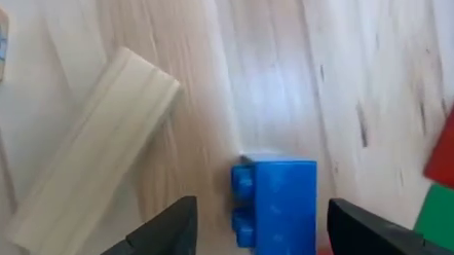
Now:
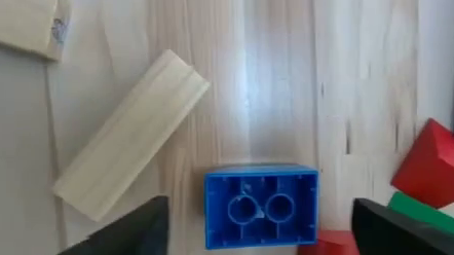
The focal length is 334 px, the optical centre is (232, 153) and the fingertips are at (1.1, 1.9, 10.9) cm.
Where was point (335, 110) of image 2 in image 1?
[341, 94]
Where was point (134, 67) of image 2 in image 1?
[91, 76]
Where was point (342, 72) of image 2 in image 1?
[344, 47]
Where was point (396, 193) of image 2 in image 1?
[433, 187]
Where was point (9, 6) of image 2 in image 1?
out of view
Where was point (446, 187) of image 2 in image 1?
out of view
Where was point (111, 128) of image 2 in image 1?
[67, 149]
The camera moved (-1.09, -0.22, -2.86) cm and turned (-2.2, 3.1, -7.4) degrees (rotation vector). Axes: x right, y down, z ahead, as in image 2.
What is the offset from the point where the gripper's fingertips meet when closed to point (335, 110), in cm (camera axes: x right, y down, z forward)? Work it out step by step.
In image 1: (341, 94)
Lens distortion: small
Corrected for the turn = (341, 94) rotated by (2.2, -3.1, 7.4) degrees = (329, 95)
Shift in y = 95 − 110 = -15 px
Pixels from centre = 95 − 153 = -58 px
Depth = (focal length × move down − pixels from centre × move ahead) ÷ shift = (334 × (-0.22) − (-58) × (-2.86)) ÷ (-15) = (-73.48 − 165.88) ÷ (-15) = -239.36 ÷ (-15) = 16.0 cm
Right of the camera = (x − centre x) × depth ÷ focal length = (335 − 232) × 16.0 ÷ 334 = 4.9 cm
Down from the camera = (y − centre y) × depth ÷ focal length = (110 − 153) × 16.0 ÷ 334 = -2.1 cm
From the fingertips = (right, down, depth) − fingertips = (4.9, -2.1, 16.0) − (1.1, 1.9, 10.9) = (3.8, -4.0, 5.1) cm
Between the fingers? no
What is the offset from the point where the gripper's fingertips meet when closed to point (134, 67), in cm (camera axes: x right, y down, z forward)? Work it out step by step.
In image 1: (91, 76)
Lens distortion: small
Corrected for the turn = (91, 76) rotated by (2.2, -3.1, 7.4) degrees = (80, 41)
Shift in x = 80 − 134 = -54 px
Pixels from centre = 80 − 232 = -152 px
Depth = (focal length × move right − pixels from centre × move ahead) ÷ shift = (334 × (-1.09) − (-152) × (-2.86)) ÷ (-54) = (-364.06 − 434.72) ÷ (-54) = -798.78 ÷ (-54) = 14.8 cm
Right of the camera = (x − centre x) × depth ÷ focal length = (134 − 232) × 14.8 ÷ 334 = -4.3 cm
Down from the camera = (y − centre y) × depth ÷ focal length = (67 − 153) × 14.8 ÷ 334 = -3.8 cm
From the fingertips = (right, down, depth) − fingertips = (-4.3, -3.8, 14.8) − (1.1, 1.9, 10.9) = (-5.4, -5.7, 3.9) cm
Between the fingers? no
